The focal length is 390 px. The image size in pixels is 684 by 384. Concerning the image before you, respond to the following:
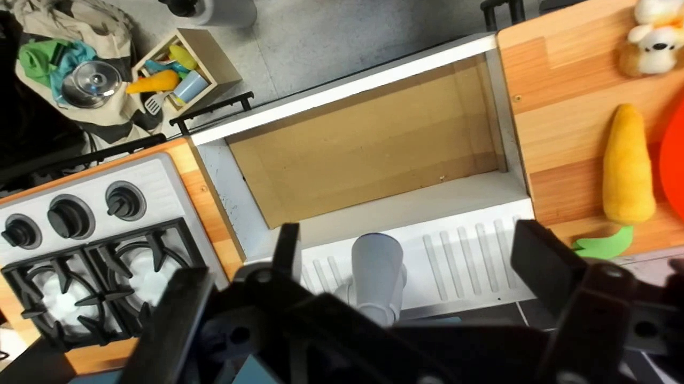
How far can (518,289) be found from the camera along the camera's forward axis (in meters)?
0.42

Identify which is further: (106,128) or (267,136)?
(106,128)

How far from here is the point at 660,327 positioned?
0.367ft

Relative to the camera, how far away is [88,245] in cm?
47.3

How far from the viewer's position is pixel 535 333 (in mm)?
95

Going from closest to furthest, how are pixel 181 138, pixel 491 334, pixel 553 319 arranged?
pixel 491 334 → pixel 553 319 → pixel 181 138

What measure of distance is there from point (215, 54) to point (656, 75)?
2.815 feet

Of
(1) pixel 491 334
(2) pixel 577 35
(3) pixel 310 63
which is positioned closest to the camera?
(1) pixel 491 334

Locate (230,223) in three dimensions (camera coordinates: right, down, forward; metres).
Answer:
(-0.133, 0.038, 0.468)

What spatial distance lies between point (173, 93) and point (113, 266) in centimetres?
55.5

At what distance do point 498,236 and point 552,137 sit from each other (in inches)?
4.35

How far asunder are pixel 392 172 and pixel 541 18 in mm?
227

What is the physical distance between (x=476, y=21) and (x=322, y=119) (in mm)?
572

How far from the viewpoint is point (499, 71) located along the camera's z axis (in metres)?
0.37

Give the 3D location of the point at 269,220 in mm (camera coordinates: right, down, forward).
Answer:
(-101, 39, 549)

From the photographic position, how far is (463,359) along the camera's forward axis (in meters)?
0.09

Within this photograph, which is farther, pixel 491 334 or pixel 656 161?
pixel 656 161

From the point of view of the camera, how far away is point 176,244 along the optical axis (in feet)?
1.50

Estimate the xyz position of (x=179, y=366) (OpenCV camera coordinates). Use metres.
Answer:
(-0.033, 0.036, 0.080)

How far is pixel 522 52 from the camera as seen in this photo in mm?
343

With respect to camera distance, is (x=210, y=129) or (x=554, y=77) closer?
(x=554, y=77)

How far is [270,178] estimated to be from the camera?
1.718 ft

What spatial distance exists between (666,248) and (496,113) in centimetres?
20.7
